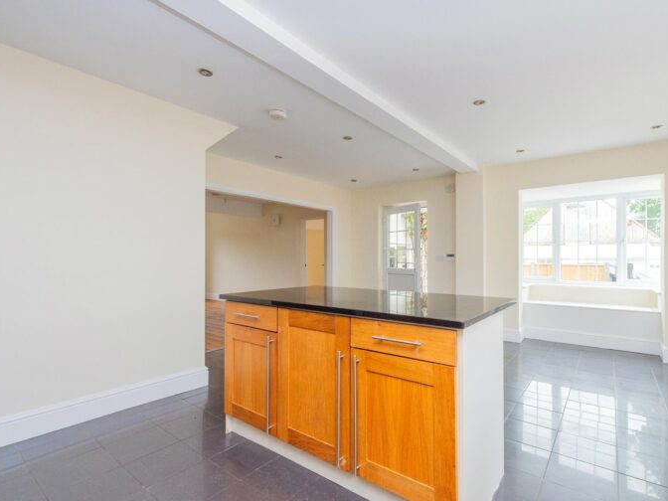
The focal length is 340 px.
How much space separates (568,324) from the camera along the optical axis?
431 cm

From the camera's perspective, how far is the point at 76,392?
8.21 ft

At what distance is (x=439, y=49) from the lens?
2.04 meters

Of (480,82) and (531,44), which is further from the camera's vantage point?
(480,82)

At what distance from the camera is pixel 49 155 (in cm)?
241

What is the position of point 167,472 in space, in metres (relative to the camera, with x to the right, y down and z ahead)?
(-0.87, 1.18, 1.88)

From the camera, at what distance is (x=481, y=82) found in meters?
2.39

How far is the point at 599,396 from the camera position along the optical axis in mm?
2641

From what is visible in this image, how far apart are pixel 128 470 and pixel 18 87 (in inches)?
94.1

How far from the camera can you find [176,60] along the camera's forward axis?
7.46ft

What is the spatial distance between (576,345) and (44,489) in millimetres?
5160

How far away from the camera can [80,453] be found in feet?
6.94

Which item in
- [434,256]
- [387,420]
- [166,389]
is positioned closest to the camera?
[387,420]

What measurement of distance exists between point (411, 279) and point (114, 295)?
14.2 feet

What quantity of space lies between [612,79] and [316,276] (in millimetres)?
7452

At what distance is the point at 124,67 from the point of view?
7.87ft

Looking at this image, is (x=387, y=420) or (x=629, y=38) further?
(x=629, y=38)

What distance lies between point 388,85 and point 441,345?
2.00 m

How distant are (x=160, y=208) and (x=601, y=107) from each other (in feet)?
12.5

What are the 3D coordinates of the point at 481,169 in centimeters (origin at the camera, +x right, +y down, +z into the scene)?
(208, -113, 461)

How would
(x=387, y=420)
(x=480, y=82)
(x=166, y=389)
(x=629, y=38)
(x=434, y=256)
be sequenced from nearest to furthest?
(x=387, y=420)
(x=629, y=38)
(x=480, y=82)
(x=166, y=389)
(x=434, y=256)

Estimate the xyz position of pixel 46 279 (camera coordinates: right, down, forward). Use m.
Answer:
(-1.88, 0.19, 2.40)

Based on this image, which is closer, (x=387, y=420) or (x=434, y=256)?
(x=387, y=420)
